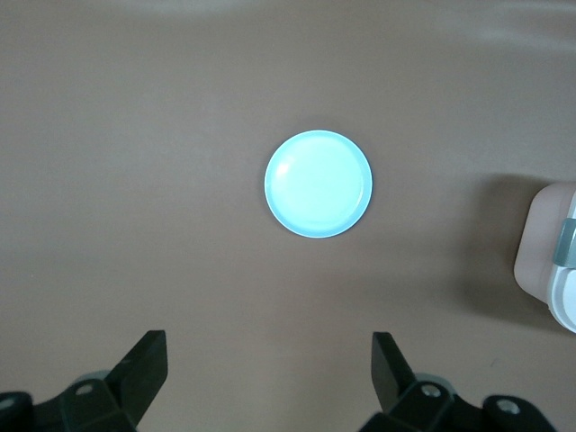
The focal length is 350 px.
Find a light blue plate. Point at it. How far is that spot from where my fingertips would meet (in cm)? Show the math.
Where the fingertips would meet: at (269, 351), depth ~ 16.4 cm
Light blue plate: at (319, 175), depth ~ 61.4 cm
Ahead = object depth - fingertip depth = 61.4 - 16.4 = 45.0 cm
Right of the fingertips ~ 6.0 cm
Down from the fingertips ~ -13.9 cm
Distance = sqrt(ahead**2 + right**2 + down**2) = sqrt(45.0**2 + 6.0**2 + (-13.9)**2) = 47.5 cm
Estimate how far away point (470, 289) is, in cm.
62.1
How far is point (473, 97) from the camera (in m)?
0.59
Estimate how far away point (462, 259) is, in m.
0.62
